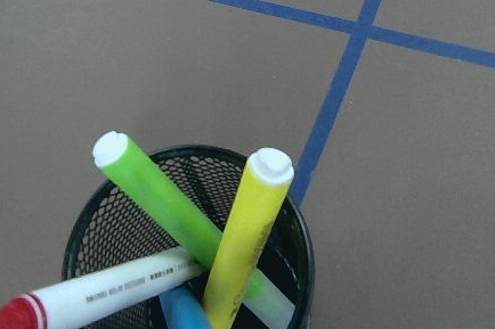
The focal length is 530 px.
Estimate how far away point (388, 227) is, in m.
0.266
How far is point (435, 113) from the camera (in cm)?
29.1
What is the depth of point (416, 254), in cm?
25.7
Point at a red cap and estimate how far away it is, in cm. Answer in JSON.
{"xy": [19, 322], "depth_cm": 14.5}
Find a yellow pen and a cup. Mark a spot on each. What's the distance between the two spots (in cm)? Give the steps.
Yellow pen: pixel (243, 245), depth ≈ 17.2 cm
Cup: pixel (100, 240), depth ≈ 22.5 cm
Gap in the image plane ≈ 5.6 cm
Depth gap = 22.5 - 17.2 = 5.3 cm
Straight-line distance = √(gap in the image plane² + depth gap²) = √(5.6² + 5.3²) = 7.7 cm
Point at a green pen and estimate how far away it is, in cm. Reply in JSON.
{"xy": [169, 199], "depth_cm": 18.2}
